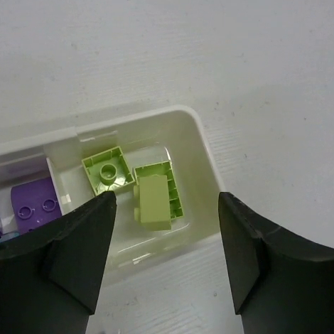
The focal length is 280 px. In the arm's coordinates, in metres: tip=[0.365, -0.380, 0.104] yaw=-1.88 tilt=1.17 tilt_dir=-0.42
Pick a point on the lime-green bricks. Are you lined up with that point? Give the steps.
Lime-green bricks: pixel (155, 199)
Going straight down, the gripper lands at: (157, 207)
Gap right in the picture ≈ -0.001 m
Gap up in the picture ≈ 0.005 m
Picture right, in the arm's axes = (cos(yaw), sin(yaw)) = (cos(-1.88), sin(-1.88)) = (-0.304, -0.953)
Picture up, in the arm's axes = (-sin(yaw), cos(yaw)) = (0.953, -0.304)
Move = gap right · picture right + gap up · picture up = -0.001 · (-0.304, -0.953) + 0.005 · (0.953, -0.304) = (0.005, -0.001) m
Goal = tip + move = (0.365, -0.380) + (0.005, -0.001) = (0.370, -0.381) m
Distance to move = √(0.005² + (-0.001)²) = 0.005 m
Lined up (within 0.02 m)? 0.005 < 0.02, so yes
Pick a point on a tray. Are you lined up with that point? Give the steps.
Tray: pixel (195, 131)
Going straight down, the gripper lands at: (157, 207)
Gap right in the picture ≈ 0.026 m
Gap up in the picture ≈ 0.053 m
Picture right, in the arm's axes = (cos(yaw), sin(yaw)) = (cos(-1.88), sin(-1.88)) = (-0.304, -0.953)
Picture up, in the arm's axes = (-sin(yaw), cos(yaw)) = (0.953, -0.304)
Move = gap right · picture right + gap up · picture up = 0.026 · (-0.304, -0.953) + 0.053 · (0.953, -0.304) = (0.043, -0.041) m
Goal = tip + move = (0.365, -0.380) + (0.043, -0.041) = (0.408, -0.421) m
Distance to move = √(0.043² + (-0.041)²) = 0.059 m
Lined up (within 0.02 m)? 0.059 ≥ 0.02, so no
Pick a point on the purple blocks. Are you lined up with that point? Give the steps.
Purple blocks: pixel (34, 202)
Going straight down, the gripper lands at: (157, 207)
Gap right in the picture ≈ -0.082 m
Gap up in the picture ≈ 0.003 m
Picture right, in the arm's axes = (cos(yaw), sin(yaw)) = (cos(-1.88), sin(-1.88)) = (-0.304, -0.953)
Picture up, in the arm's axes = (-sin(yaw), cos(yaw)) = (0.953, -0.304)
Move = gap right · picture right + gap up · picture up = -0.082 · (-0.304, -0.953) + 0.003 · (0.953, -0.304) = (0.028, 0.077) m
Goal = tip + move = (0.365, -0.380) + (0.028, 0.077) = (0.393, -0.303) m
Distance to move = √(0.028² + 0.077²) = 0.082 m
Lined up (within 0.02 m)? 0.082 ≥ 0.02, so no
